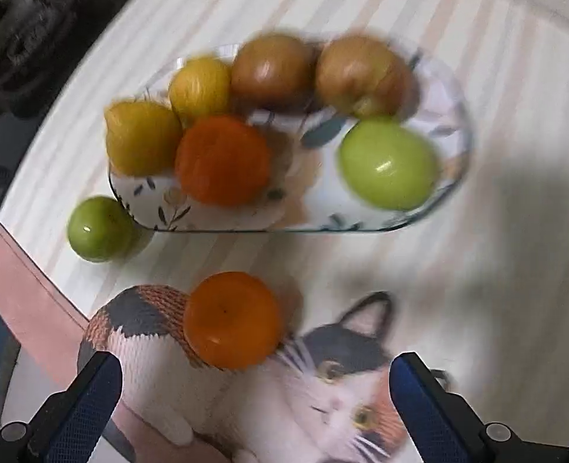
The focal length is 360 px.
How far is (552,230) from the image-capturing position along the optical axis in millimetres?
216

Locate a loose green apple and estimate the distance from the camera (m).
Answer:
(97, 228), 0.250 m

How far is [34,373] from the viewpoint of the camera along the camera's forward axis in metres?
1.23

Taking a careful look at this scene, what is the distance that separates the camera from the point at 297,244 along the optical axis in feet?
0.85

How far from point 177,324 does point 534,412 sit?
281 millimetres

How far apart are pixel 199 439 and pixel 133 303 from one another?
12.4 centimetres

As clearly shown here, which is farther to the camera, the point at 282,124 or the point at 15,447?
the point at 282,124

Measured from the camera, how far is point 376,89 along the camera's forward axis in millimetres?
210

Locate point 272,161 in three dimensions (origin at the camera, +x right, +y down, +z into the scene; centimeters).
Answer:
(-0.9, -5.3, 27.1)

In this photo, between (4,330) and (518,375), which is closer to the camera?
(518,375)

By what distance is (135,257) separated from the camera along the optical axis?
0.954ft

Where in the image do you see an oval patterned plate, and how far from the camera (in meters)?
(455, 102), 0.226 meters

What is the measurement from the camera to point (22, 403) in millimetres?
1213

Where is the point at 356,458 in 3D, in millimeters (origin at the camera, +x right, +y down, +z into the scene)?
(53, 156, 214)

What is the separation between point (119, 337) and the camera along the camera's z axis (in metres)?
0.28

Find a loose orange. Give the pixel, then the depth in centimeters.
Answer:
(235, 318), 20.9 centimeters

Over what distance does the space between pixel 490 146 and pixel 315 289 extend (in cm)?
17.3

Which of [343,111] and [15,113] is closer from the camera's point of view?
[343,111]

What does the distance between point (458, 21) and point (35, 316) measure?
20.10 inches

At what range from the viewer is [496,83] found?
250 mm
